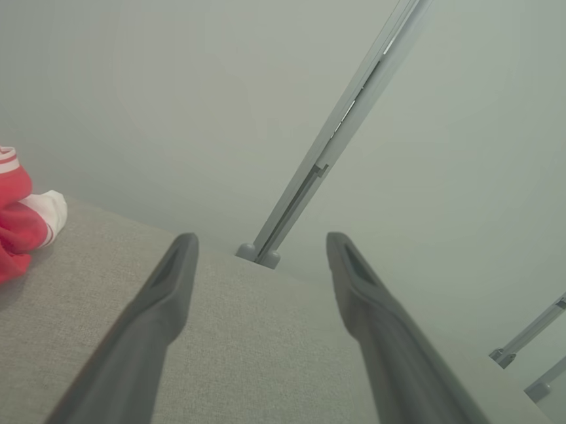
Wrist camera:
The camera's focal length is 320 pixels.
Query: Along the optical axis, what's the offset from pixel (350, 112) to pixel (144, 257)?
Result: -35.5 centimeters
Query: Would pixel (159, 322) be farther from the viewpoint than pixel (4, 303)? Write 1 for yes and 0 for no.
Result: 0
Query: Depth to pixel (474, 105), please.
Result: 74.2 centimeters
